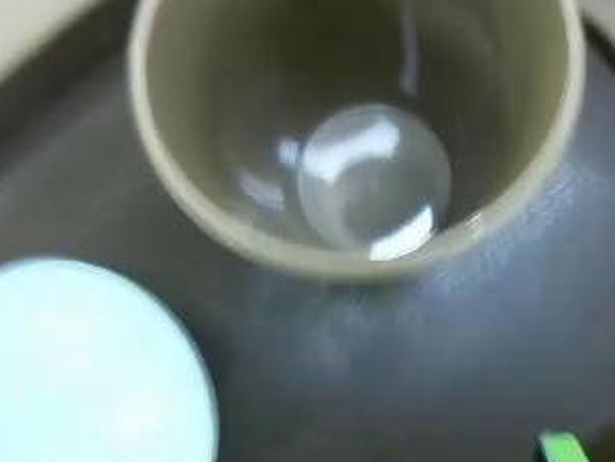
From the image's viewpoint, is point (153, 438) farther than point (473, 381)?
No

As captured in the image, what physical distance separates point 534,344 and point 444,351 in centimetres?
3.6

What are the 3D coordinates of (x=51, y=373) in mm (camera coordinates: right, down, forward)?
(-101, 55, 275)

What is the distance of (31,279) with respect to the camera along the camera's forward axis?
25.4cm

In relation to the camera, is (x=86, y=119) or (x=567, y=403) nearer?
(x=567, y=403)

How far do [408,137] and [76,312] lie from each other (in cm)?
14.6

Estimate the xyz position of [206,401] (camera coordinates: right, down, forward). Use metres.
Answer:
(-0.034, 0.057, 0.241)

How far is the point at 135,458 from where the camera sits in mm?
257

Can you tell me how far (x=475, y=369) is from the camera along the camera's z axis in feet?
0.94

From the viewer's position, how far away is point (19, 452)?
0.27 meters

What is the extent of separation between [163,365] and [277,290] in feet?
0.21

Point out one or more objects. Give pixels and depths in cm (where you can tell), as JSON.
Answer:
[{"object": "tumbler", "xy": [357, 53]}, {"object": "blue bowl", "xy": [66, 410], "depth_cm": 27.6}]

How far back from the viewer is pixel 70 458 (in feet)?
0.89

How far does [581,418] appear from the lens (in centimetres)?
27.9

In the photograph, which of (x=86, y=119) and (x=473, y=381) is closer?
(x=473, y=381)

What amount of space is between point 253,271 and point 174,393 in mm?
68

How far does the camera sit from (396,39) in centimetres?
23.1

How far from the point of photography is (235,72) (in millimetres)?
203
